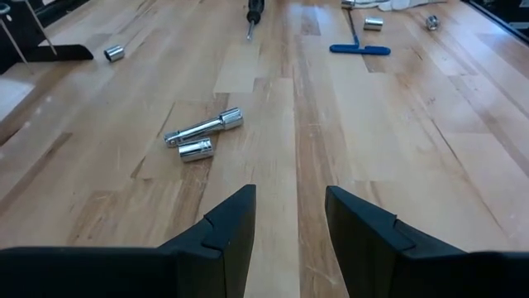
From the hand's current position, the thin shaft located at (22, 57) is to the left.
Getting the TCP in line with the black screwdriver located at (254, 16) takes 3 cm to the left and 11 cm up.
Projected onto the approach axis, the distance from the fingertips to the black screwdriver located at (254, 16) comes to 37 cm.
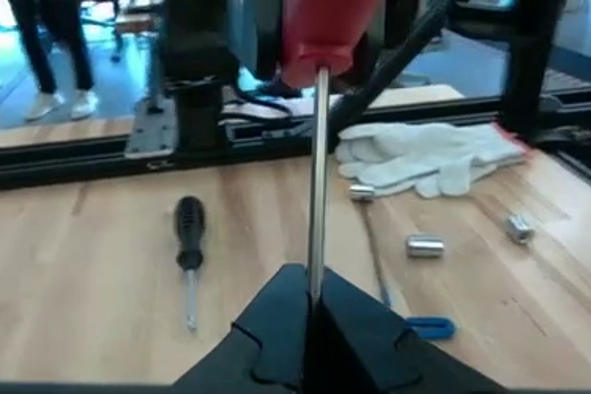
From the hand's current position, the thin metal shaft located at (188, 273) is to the left.
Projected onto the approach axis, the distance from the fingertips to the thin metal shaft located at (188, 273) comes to 26 cm.
